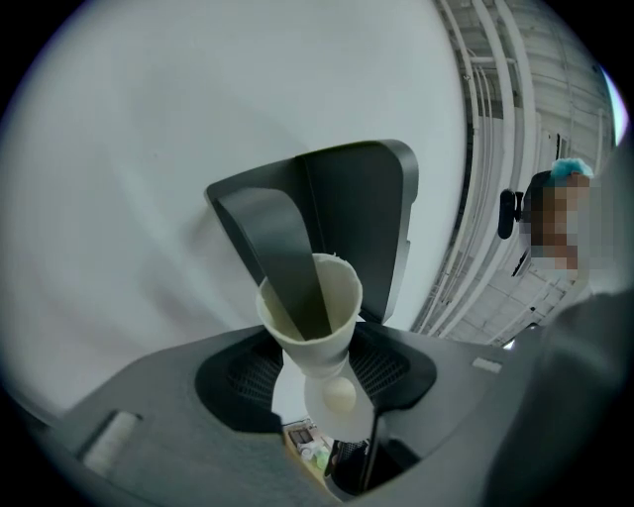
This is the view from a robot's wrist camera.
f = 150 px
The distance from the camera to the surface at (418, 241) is 47.8 centimetres.
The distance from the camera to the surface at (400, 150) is 6.3 centimetres.
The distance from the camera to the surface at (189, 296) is 11.3 centimetres.
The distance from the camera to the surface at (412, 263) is 53.2 centimetres.
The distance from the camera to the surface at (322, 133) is 13.4 centimetres.
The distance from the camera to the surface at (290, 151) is 12.4 centimetres.
